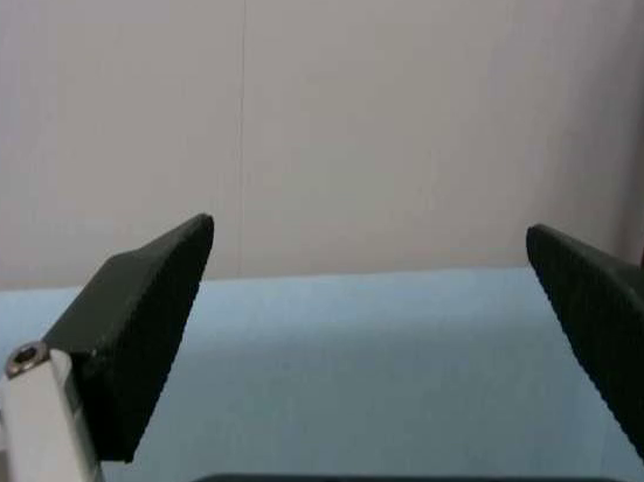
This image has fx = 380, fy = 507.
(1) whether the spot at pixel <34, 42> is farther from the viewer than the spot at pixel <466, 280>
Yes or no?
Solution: No.
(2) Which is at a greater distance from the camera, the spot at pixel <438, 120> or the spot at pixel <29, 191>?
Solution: spot at pixel <438, 120>
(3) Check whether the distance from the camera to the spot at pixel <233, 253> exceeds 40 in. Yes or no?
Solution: No.
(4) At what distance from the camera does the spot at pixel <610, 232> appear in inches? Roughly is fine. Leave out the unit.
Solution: 30
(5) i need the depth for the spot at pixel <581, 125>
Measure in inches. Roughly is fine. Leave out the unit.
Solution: 27
